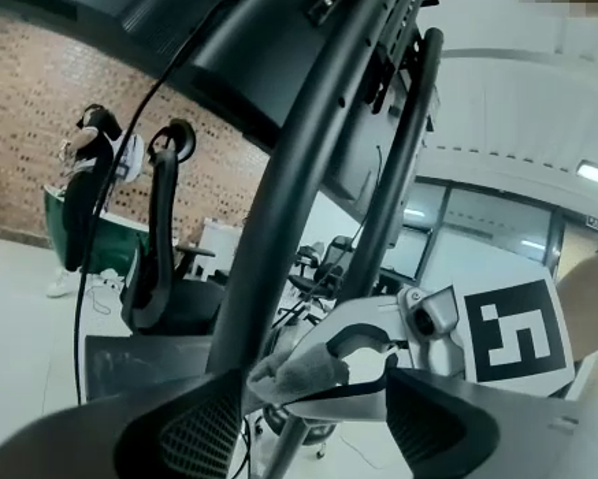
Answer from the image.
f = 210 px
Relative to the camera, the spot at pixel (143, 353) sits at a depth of 28 centimeters.
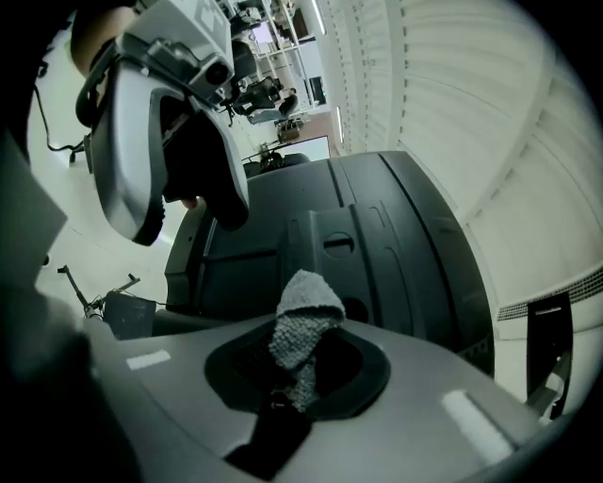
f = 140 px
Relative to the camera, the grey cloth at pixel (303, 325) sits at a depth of 7 centimeters.
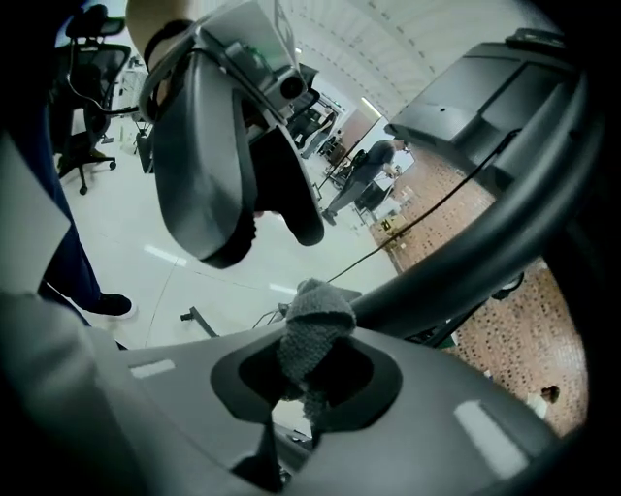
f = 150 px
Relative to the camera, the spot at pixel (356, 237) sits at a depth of 256 centimeters.
